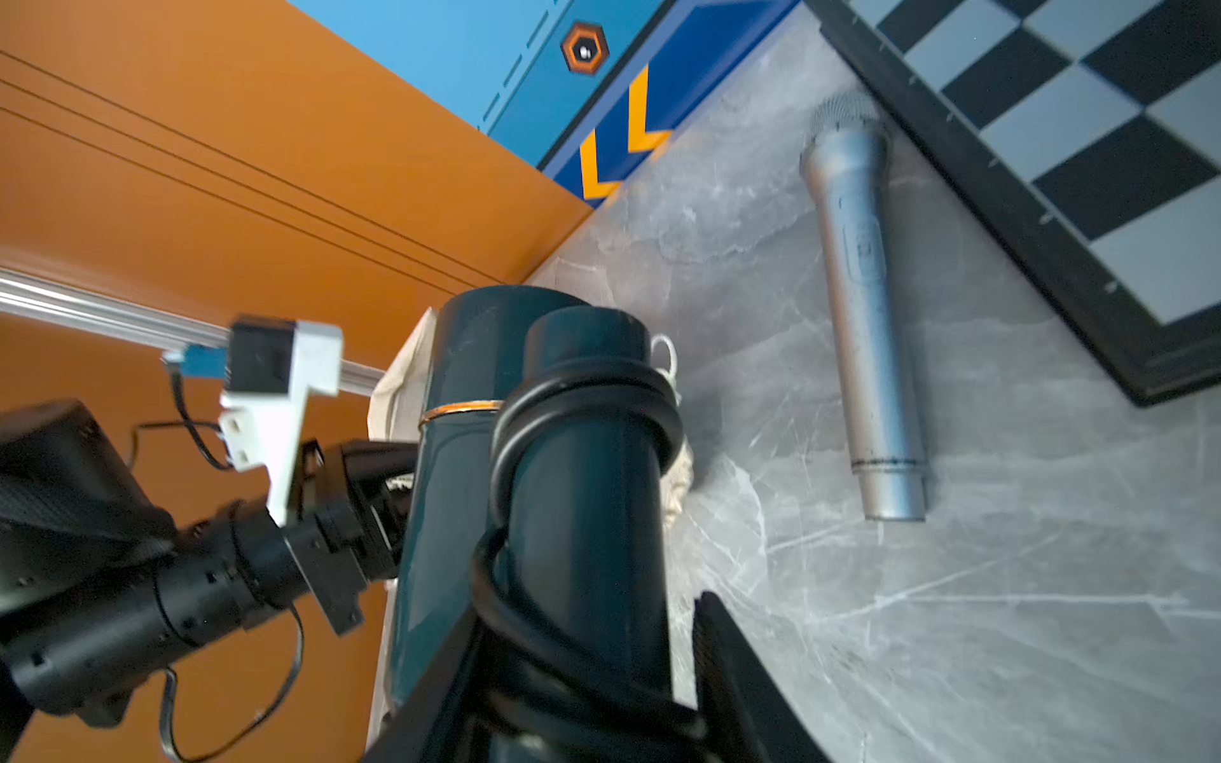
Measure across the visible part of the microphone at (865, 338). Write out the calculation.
Actual size: about 22.8 cm
Edge pixels: (837, 93), (886, 519)
Size in the image = sqrt((886 - 837)^2 + (519 - 93)^2) = 429 px
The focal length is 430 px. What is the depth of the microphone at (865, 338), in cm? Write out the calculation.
Distance from the camera = focal length * actual size / size in the image = 430 * 22.8 / 429 = 22.9 cm
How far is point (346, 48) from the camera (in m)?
0.40
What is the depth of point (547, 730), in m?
0.06
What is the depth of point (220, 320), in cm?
73.6
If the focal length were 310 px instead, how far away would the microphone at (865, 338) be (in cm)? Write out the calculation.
Distance from the camera = focal length * actual size / size in the image = 310 * 22.8 / 429 = 16.5 cm
